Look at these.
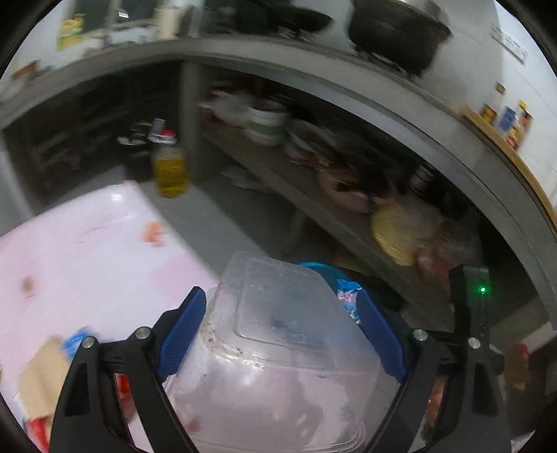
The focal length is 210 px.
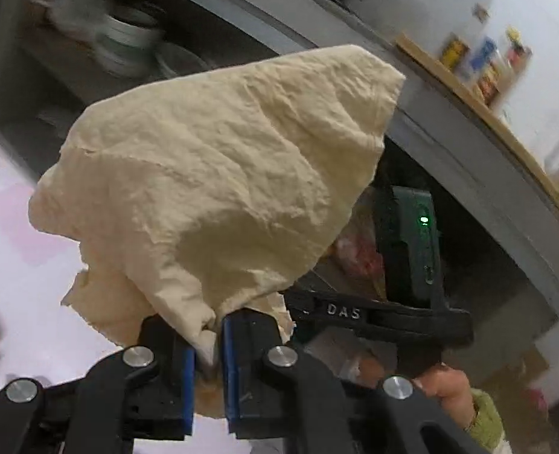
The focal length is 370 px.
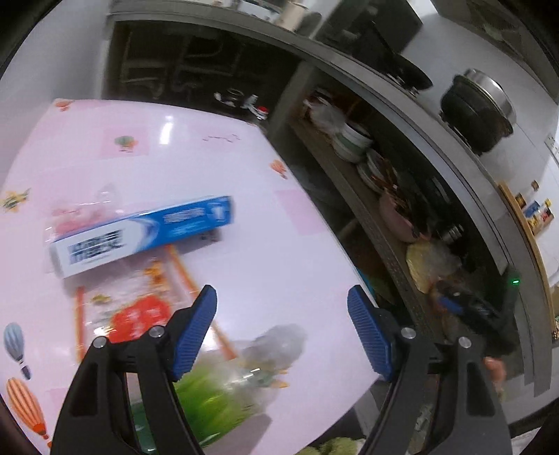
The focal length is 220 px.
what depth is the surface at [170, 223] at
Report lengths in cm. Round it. 19
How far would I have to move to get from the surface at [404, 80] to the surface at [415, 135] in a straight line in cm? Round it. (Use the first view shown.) 10
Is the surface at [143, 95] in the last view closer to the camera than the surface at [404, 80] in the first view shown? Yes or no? No
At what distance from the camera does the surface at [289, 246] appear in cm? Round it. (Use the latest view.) 30
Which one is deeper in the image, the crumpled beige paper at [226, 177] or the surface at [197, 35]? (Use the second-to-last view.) surface at [197, 35]
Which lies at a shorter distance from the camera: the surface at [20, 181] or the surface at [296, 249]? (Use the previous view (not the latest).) surface at [296, 249]
